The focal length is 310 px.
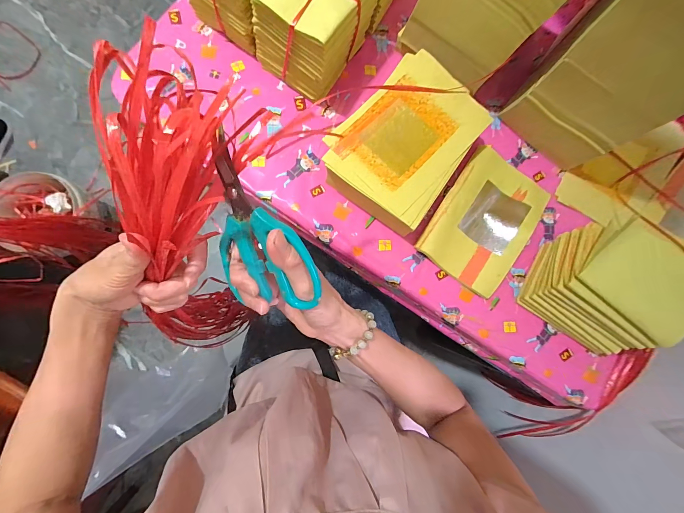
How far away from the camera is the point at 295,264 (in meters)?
0.222

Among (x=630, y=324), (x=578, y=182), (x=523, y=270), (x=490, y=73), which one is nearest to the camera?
(x=630, y=324)

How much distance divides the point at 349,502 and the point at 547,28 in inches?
34.23

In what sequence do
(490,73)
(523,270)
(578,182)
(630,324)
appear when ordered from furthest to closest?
(578,182), (523,270), (490,73), (630,324)

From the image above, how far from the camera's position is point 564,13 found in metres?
0.611

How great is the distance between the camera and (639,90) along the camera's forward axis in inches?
14.87

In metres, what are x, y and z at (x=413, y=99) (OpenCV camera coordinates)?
(0.111, -0.245, 0.477)

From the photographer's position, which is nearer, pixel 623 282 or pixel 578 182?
pixel 623 282

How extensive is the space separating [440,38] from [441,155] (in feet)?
0.607

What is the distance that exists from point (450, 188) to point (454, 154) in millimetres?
61

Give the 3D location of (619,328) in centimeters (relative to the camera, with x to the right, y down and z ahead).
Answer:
(39.3, 10.2, 43.5)

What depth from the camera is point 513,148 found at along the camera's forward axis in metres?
0.564

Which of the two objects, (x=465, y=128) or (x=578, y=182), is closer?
(x=465, y=128)

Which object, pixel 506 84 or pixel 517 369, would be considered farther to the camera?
pixel 506 84

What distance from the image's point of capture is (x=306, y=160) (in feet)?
1.679

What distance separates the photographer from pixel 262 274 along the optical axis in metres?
0.257

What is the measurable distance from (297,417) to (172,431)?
0.553 meters

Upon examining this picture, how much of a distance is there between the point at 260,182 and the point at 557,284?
47.3 centimetres

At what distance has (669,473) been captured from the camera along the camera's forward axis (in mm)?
394

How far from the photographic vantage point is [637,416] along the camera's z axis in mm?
462

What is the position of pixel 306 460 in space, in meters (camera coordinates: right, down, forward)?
(-0.029, 0.166, 0.250)

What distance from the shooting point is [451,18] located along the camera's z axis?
446 mm

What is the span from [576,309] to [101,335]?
59.6cm
